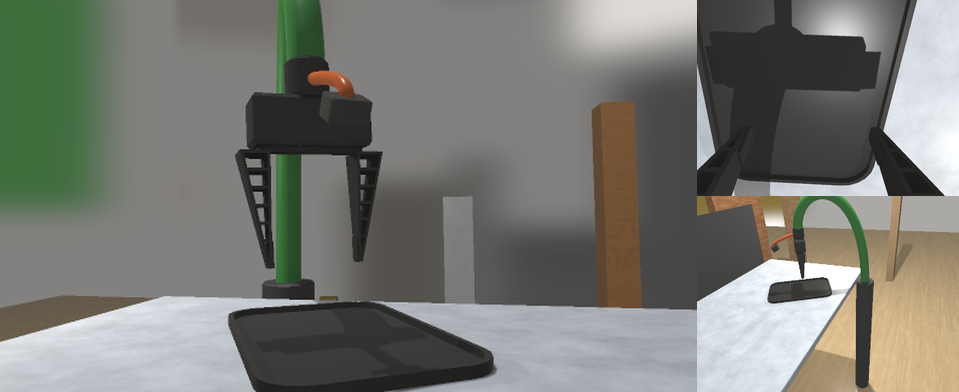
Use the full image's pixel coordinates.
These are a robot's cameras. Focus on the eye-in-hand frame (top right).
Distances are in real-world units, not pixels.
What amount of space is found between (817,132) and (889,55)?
0.403ft

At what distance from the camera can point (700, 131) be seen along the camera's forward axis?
0.831 feet

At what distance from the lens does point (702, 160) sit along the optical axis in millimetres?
275

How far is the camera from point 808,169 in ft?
0.929

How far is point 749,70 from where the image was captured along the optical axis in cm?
21.6

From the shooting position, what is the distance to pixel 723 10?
189 millimetres

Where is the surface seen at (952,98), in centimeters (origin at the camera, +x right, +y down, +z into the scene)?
(14.3, 0.1, 24.4)

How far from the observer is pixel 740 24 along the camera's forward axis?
19.6 cm

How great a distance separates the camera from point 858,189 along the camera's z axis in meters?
0.308

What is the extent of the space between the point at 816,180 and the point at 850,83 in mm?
148

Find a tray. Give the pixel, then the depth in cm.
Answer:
(800, 67), 21.7 cm

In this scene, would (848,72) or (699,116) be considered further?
(699,116)

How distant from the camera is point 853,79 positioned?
22.5 centimetres

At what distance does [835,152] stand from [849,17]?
166 millimetres

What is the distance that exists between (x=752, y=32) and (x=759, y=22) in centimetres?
1.2

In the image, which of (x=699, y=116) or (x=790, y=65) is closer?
(x=790, y=65)

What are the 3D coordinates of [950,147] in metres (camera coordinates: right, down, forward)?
(0.161, 0.066, 0.277)
